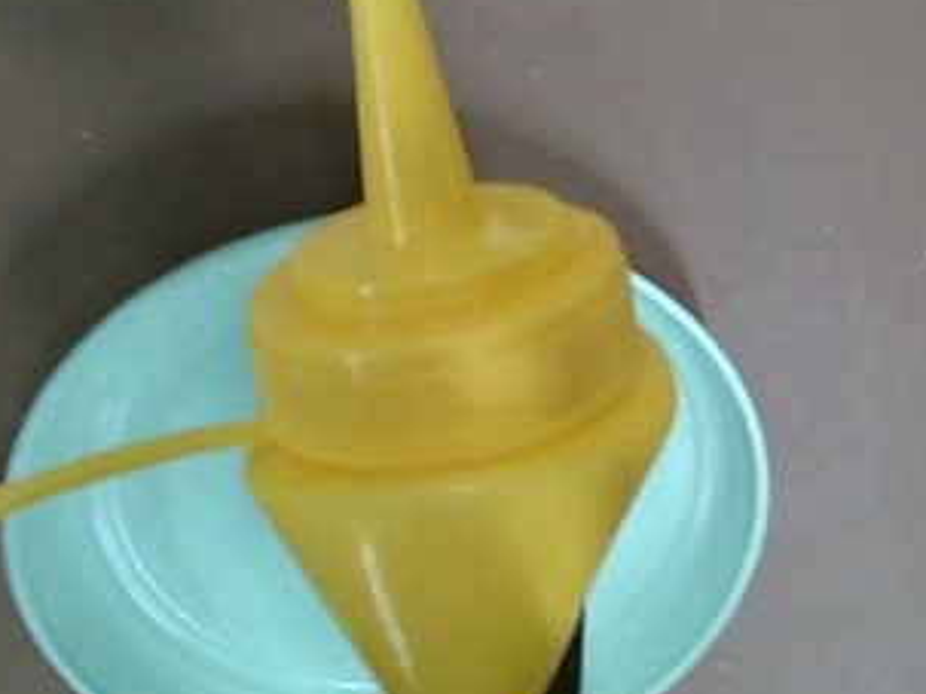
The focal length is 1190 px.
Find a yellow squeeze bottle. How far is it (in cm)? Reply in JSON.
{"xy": [469, 395], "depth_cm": 11.1}
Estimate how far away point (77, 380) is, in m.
0.28
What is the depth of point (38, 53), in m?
0.26
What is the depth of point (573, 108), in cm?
29.2
